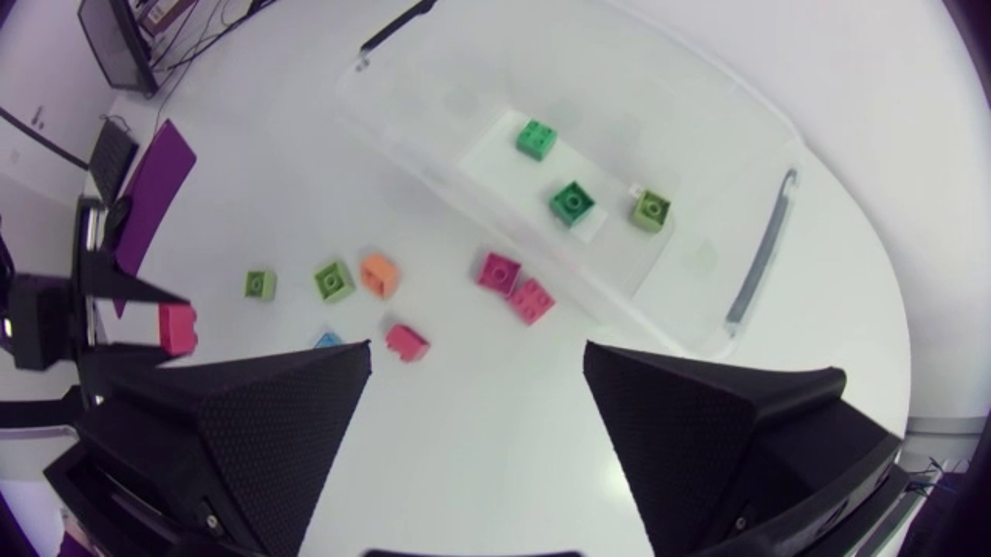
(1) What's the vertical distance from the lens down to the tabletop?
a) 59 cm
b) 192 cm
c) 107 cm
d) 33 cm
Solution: d) 33 cm
